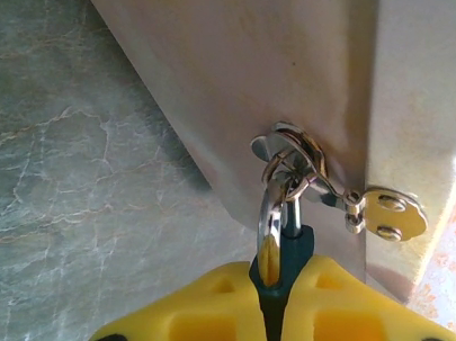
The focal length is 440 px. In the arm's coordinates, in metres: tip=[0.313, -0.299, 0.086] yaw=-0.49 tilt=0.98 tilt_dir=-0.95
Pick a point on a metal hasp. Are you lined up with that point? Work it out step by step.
Metal hasp: pixel (391, 213)
Spot straight below the gripper: (66, 136)
Gap right in the picture ≈ 0.016 m
Gap up in the picture ≈ 0.023 m (measured in the arm's xy plane; from this camera angle, the point appears below the landing spot)
Picture right, in the arm's axes = (cos(yaw), sin(yaw)) = (cos(-0.49), sin(-0.49)) = (0.882, -0.471)
Picture up, in the arm's axes = (-sin(yaw), cos(yaw)) = (0.471, 0.882)
Move = gap right × picture right + gap up × picture up = 0.016 × (0.882, -0.471) + 0.023 × (0.471, 0.882) = (0.025, 0.013) m
New position = tip + move = (0.313, -0.299) + (0.025, 0.013) = (0.338, -0.286) m
Distance to move = √(0.025² + 0.013²) = 0.028 m
Lined up (within 0.02 m)? 0.028 ≥ 0.02, so no
